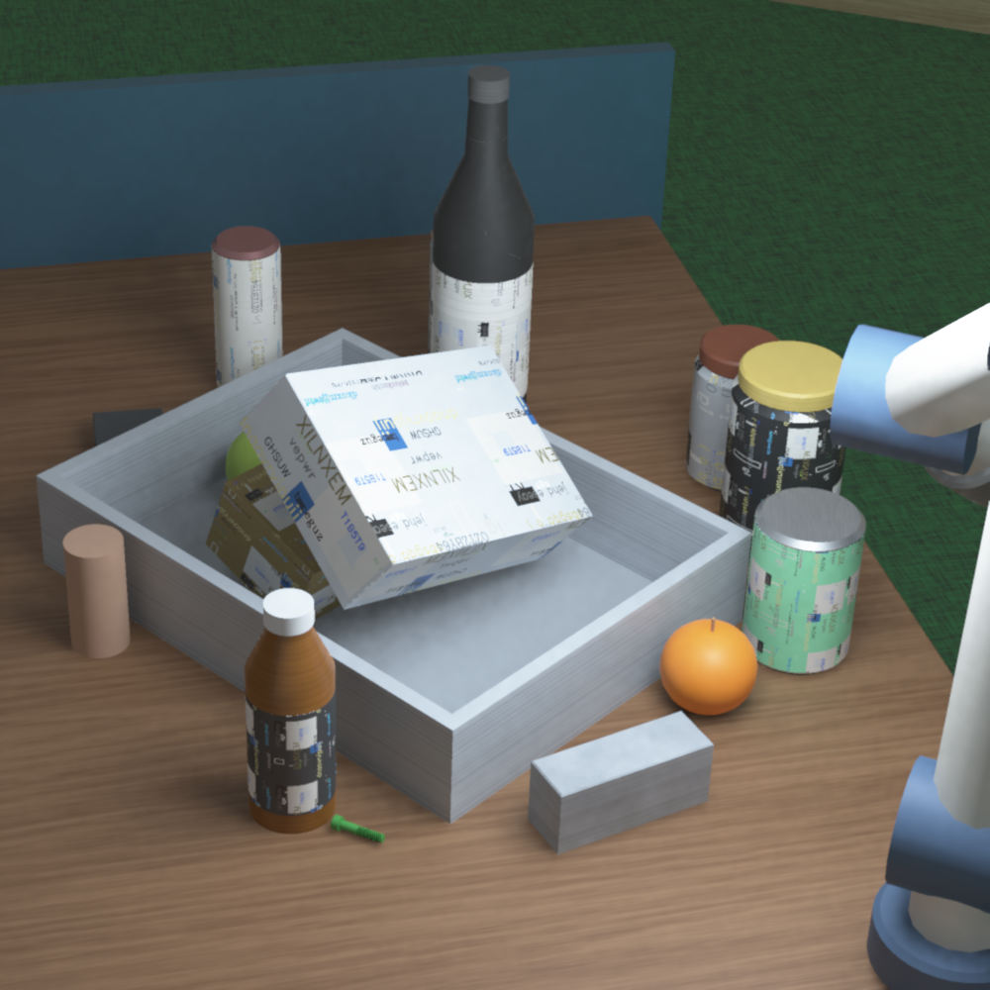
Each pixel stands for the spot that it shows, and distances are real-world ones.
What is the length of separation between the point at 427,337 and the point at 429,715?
604 mm

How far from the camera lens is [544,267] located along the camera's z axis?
207.5cm

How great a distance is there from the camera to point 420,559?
4.878ft

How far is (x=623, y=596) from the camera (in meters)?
1.66

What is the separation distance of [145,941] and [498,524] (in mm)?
372

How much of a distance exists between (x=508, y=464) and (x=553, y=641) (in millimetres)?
126

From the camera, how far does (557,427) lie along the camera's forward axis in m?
1.85

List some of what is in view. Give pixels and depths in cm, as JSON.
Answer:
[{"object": "cylinder", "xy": [96, 590], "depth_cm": 155.1}, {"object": "bolt", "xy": [355, 829], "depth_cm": 143.6}]

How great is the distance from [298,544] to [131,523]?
11.7 cm

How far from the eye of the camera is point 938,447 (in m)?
1.37

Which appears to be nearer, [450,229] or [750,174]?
[450,229]

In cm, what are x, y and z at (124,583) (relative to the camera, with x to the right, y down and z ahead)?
(-24.9, 6.0, 156.7)

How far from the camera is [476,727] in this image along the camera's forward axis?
1431mm

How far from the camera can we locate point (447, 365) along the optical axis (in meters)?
1.61

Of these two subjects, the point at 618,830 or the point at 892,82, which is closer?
the point at 618,830

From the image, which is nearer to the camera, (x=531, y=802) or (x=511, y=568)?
(x=531, y=802)

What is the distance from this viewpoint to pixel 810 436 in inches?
64.35

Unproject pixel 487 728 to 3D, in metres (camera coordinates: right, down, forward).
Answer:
(-0.005, 0.144, 1.441)
